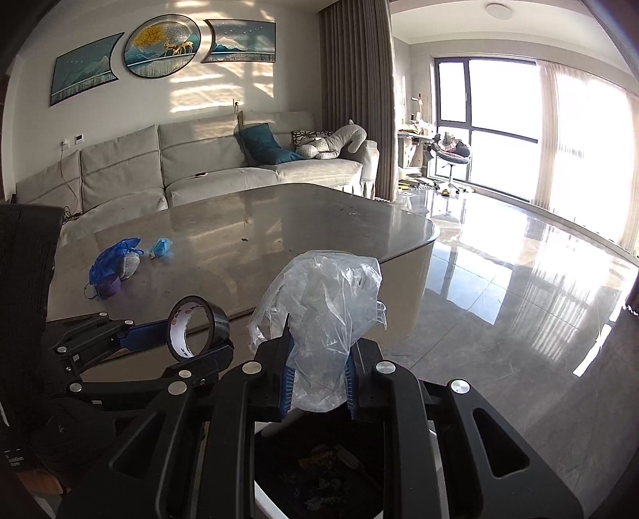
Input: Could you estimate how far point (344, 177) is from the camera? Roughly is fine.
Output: 180 cm.
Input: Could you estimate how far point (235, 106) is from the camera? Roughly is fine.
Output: 192 cm.
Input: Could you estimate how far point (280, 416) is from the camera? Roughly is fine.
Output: 6 cm.
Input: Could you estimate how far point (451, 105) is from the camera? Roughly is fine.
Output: 277 cm.
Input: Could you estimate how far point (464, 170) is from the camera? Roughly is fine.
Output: 302 cm.
